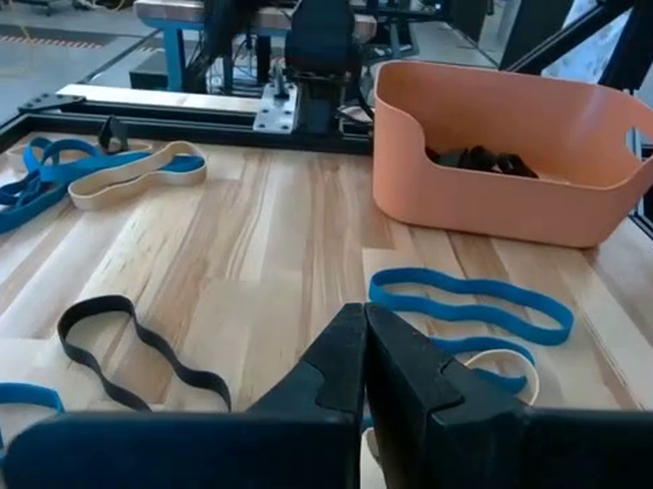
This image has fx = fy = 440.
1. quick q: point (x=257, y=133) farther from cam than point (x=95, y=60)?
no
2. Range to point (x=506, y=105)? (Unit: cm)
approx. 52.0 cm
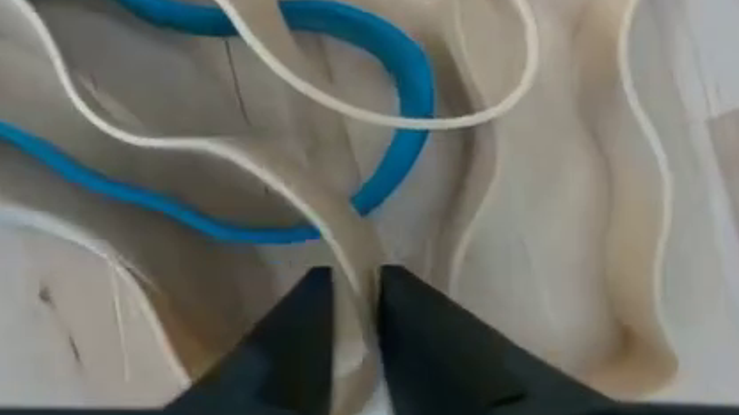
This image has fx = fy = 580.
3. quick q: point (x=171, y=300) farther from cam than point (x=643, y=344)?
no
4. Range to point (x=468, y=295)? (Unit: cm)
approx. 12.7 cm
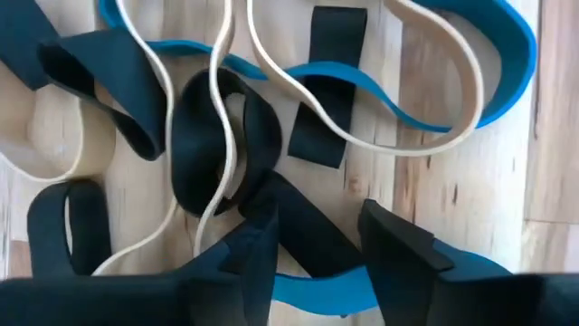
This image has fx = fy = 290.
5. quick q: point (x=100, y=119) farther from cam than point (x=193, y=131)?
yes
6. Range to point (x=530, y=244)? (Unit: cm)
approx. 10.1 cm
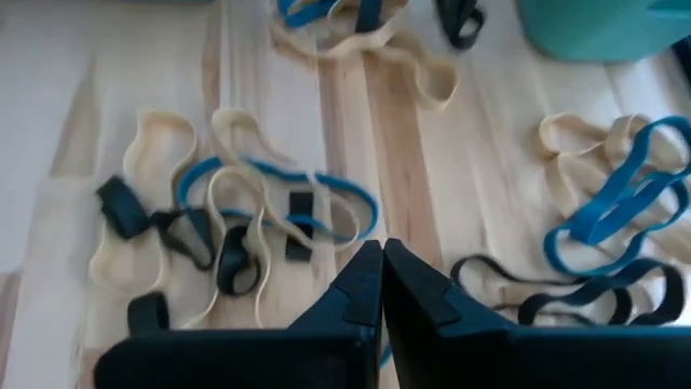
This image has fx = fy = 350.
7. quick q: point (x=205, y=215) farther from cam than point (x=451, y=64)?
no
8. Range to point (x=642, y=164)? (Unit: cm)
approx. 31.1 cm
